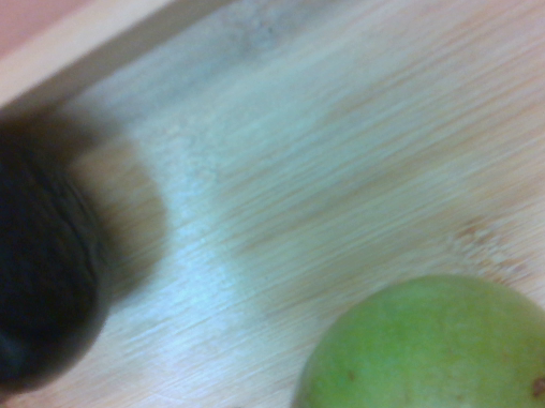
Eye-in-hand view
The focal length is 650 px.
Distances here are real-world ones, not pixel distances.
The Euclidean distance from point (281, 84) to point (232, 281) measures 0.056 m.
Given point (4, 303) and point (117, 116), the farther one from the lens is point (117, 116).
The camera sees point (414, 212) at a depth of 0.170 m.
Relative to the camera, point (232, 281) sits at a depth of 0.181 m.
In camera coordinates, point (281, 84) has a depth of 0.161 m.
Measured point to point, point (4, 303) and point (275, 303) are 0.072 m apart.
